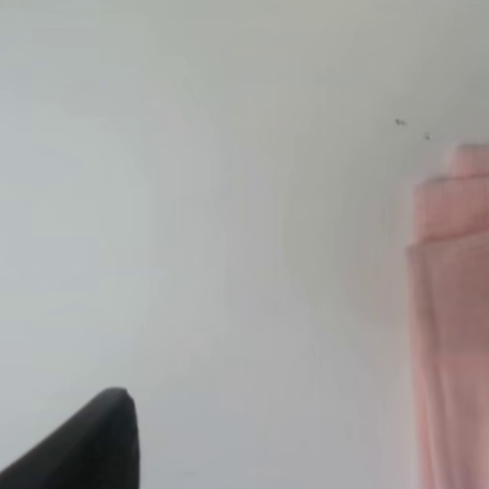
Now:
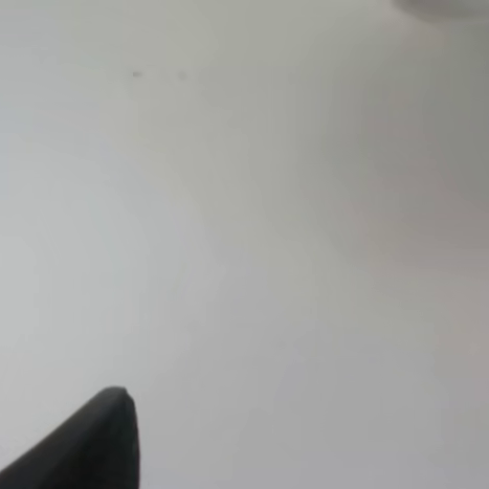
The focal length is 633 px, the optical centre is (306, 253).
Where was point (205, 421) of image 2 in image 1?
[350, 456]
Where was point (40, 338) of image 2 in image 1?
[218, 334]
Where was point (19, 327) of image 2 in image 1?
[202, 318]
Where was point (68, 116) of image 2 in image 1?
[331, 136]
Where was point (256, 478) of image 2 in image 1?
out of view
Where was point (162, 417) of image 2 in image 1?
[309, 441]
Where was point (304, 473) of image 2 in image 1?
out of view
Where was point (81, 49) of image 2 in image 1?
[367, 79]
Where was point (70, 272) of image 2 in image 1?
[273, 279]
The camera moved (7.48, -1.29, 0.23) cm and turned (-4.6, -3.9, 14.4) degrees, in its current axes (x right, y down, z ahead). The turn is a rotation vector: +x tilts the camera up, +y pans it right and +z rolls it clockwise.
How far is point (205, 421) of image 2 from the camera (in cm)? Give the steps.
In image 1: (350, 456)
Lens distortion: small
Corrected for the turn = (350, 456) rotated by (4.6, 3.9, -14.4) degrees = (434, 381)
Shift in x = 434 - 205 = 229 px
Pixels from centre = 434 - 306 = 128 px
Depth = (focal length * move right - pixels from centre * move ahead) / shift = (633 * 7.48 - 128 * 0.23) / 229 = (4734.84 - 29.44) / 229 = 4705.4 / 229 = 20.5 cm
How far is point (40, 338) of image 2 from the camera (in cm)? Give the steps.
In image 1: (218, 334)
Lens distortion: small
Corrected for the turn = (218, 334) rotated by (4.6, 3.9, -14.4) degrees = (278, 297)
Shift in x = 278 - 40 = 238 px
Pixels from centre = 278 - 306 = -28 px
Depth = (focal length * move right - pixels from centre * move ahead) / shift = (633 * 7.48 - (-28) * 0.23) / 238 = (4734.84 - (-6.44)) / 238 = 4741.28 / 238 = 19.9 cm
